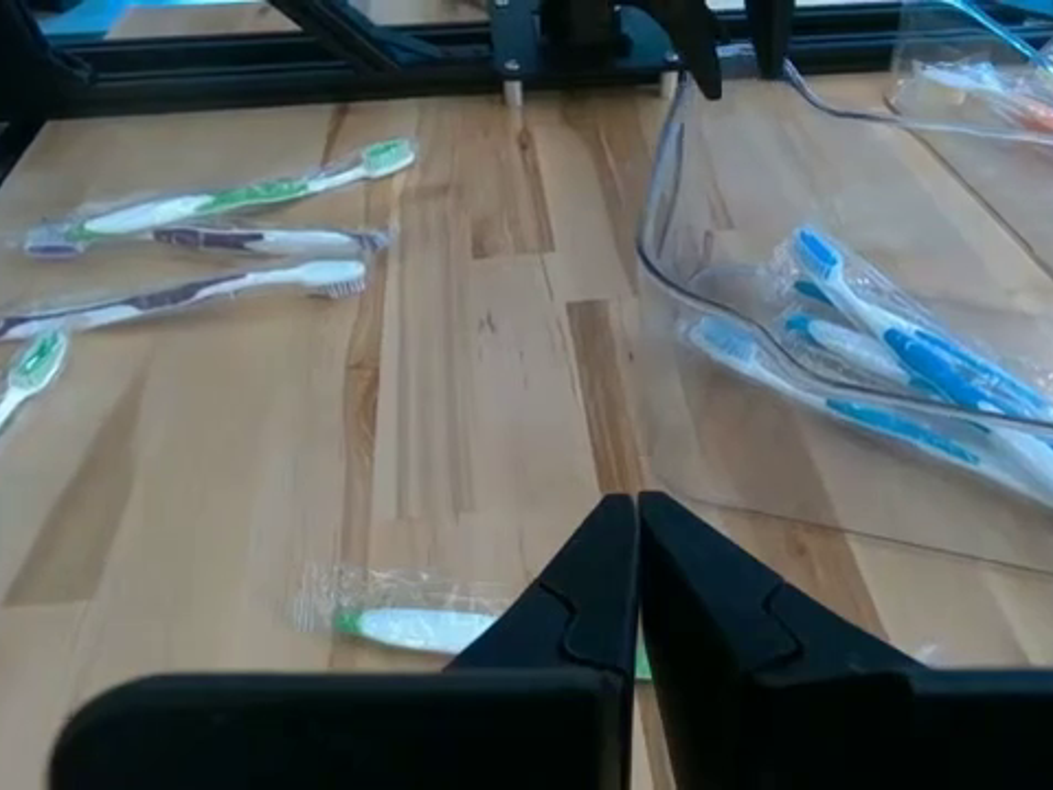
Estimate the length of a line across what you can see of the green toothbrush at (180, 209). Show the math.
Real size ≈ 20.6 cm
Edge pixels: (25, 248), (414, 151)
Apparent size = √((414 − 25)² + (248 − 151)²) = 401 px
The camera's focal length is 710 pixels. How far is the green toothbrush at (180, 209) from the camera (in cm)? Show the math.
Depth = focal length × real size / apparent size = 710 × 20.6 / 401 = 36.5 cm
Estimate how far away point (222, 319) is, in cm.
33.2
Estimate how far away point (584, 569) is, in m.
0.08
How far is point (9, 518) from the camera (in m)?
0.26
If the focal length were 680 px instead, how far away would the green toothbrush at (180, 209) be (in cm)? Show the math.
Depth = focal length × real size / apparent size = 680 × 20.6 / 401 = 34.9 cm
